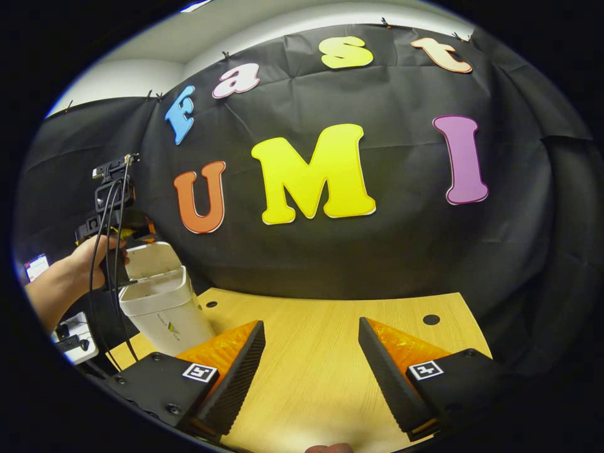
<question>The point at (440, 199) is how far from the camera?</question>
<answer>About 17.5 in.</answer>
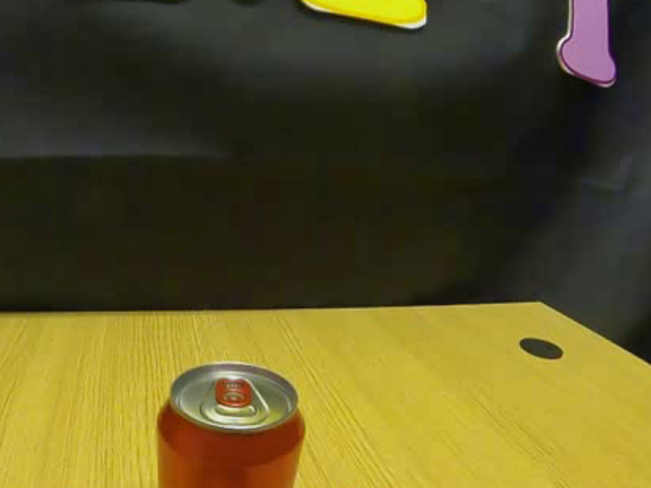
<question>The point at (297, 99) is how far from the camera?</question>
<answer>About 17.6 in.</answer>
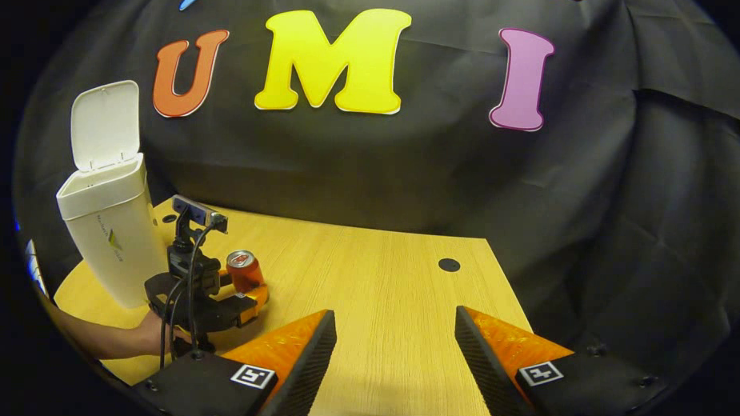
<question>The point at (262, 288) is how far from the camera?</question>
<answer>About 16.1 in.</answer>
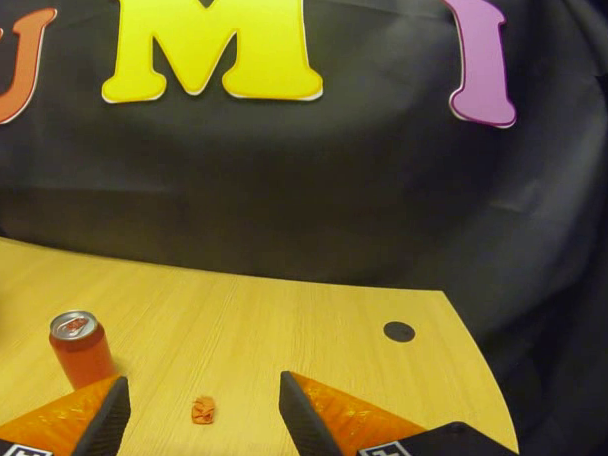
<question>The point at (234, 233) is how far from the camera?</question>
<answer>About 21.1 in.</answer>
